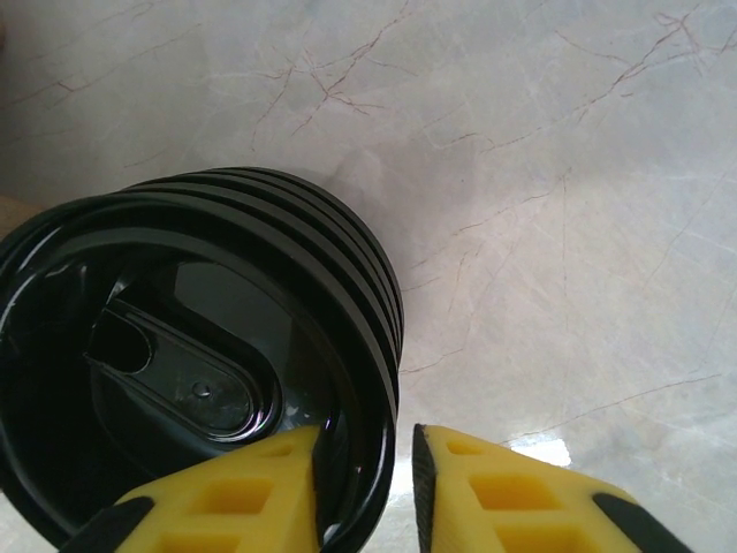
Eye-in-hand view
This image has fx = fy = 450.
- I'm trying to figure out how much farther back the point at [29, 101] is than the point at [305, 233]. Any idea, in cm?
= 6.3
- At what distance from the camera does the point at [211, 342] appear, in cm?
= 9.9
- how far away is the point at [325, 99] from the camera in this shot
(in cm)
= 13.7
- Tell me the distance between the camera and the point at [468, 336]. (in cm)
= 14.8
